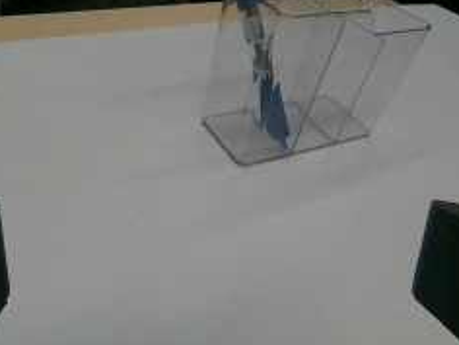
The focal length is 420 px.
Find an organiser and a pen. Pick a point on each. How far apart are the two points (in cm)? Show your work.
Organiser: pixel (316, 73), depth: about 25.0 cm
Pen: pixel (261, 69), depth: about 23.5 cm
Offset in the image plane: about 3.5 cm
Depth offset = 25.0 - 23.5 = 1.5 cm
Total distance = sqrt(offset in the image plane^2 + depth offset^2) = sqrt(3.5^2 + 1.5^2) = 3.8 cm
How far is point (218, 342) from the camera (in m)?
0.195
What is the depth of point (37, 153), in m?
0.269
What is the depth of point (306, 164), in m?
0.295
